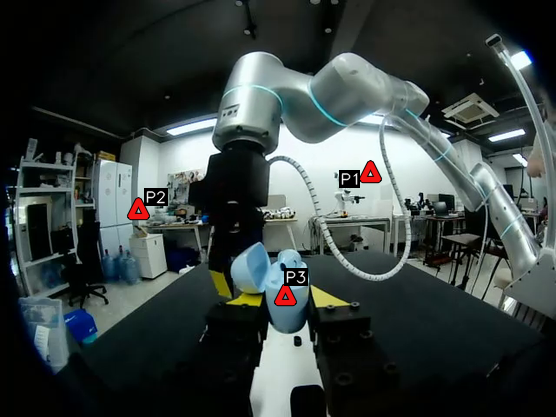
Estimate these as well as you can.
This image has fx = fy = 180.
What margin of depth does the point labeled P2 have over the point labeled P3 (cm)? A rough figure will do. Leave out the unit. 236
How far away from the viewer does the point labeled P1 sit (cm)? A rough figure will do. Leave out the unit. 307
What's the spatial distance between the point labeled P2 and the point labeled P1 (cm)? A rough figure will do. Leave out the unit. 432
